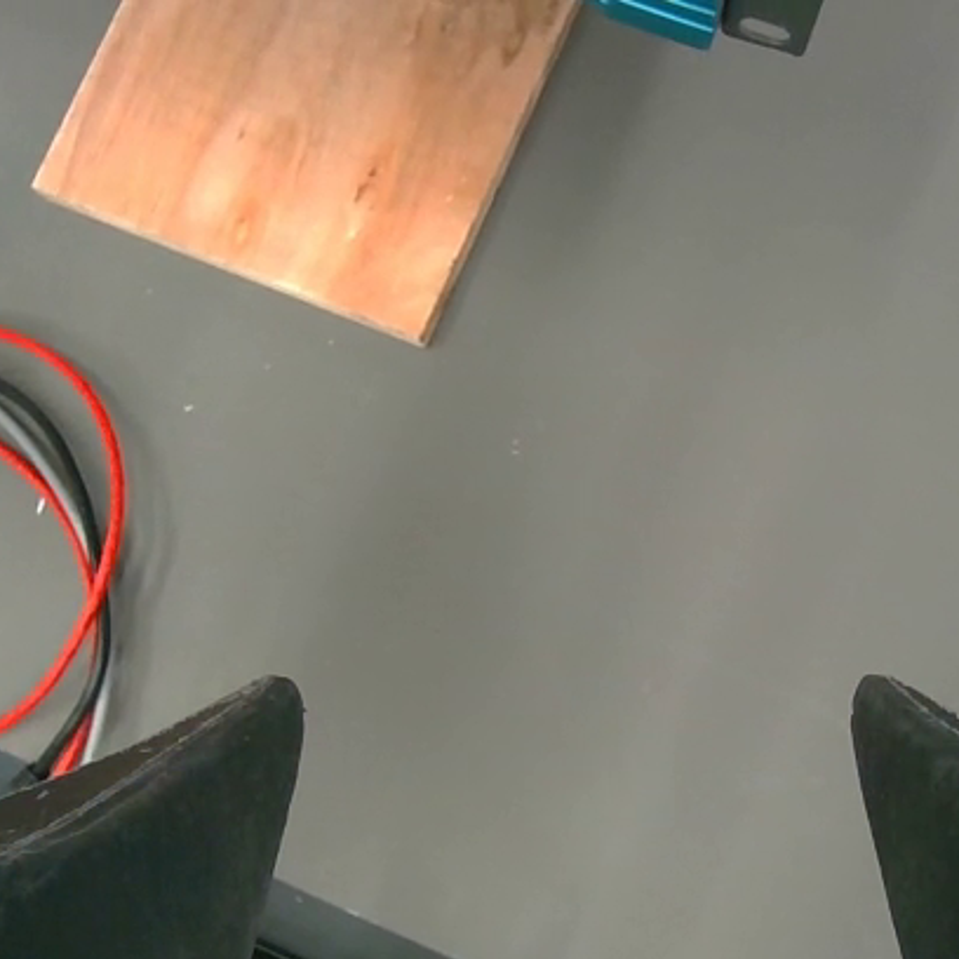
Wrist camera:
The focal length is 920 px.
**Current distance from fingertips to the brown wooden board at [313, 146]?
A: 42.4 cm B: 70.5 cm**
A

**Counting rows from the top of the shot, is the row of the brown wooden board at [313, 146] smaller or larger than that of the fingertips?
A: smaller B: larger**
A

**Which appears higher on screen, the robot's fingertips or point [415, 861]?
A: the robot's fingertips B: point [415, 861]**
A

